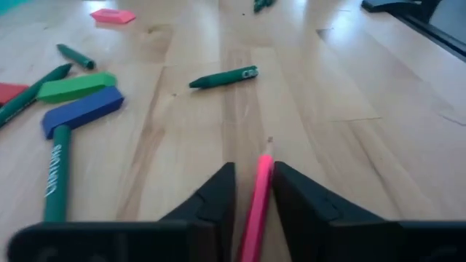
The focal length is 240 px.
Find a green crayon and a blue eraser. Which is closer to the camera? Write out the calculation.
Green crayon: at (224, 76), depth ≈ 18.0 cm
Blue eraser: at (82, 111), depth ≈ 15.3 cm
Comparison: 15.3 < 18.0
Answer: blue eraser
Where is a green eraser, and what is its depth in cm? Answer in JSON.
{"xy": [76, 86], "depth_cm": 17.3}
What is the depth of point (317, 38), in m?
0.242
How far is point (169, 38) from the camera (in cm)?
25.0
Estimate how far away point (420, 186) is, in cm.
11.5
